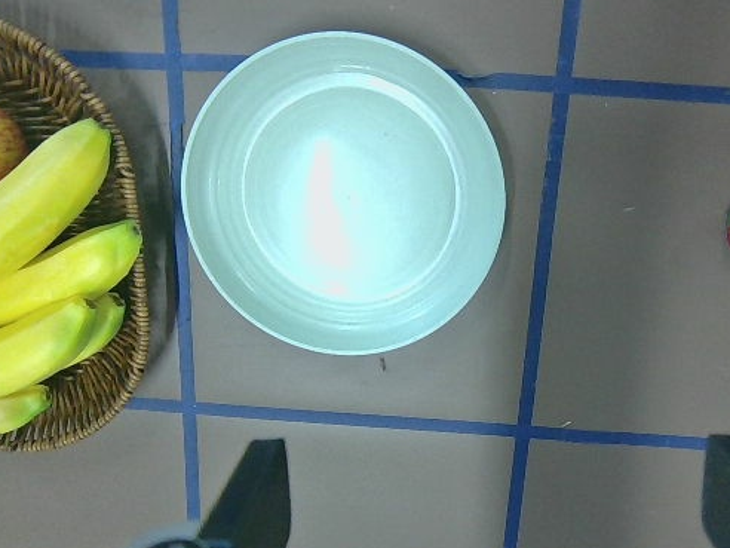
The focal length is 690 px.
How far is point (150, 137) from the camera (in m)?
0.44
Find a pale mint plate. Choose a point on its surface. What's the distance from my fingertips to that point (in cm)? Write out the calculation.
Where the fingertips would meet: at (494, 451), depth ≈ 15.9 cm
Pale mint plate: at (346, 189), depth ≈ 43.9 cm
Ahead = object depth − fingertip depth = 43.9 − 15.9 = 28.0 cm
Right of the fingertips ≈ -7.4 cm
Down from the fingertips ≈ -9.8 cm
Straight-line distance = √(ahead² + right² + down²) = √(28.0² + (-7.4)² + (-9.8)²) = 30.6 cm
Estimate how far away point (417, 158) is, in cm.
43.1
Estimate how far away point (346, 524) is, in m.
0.52
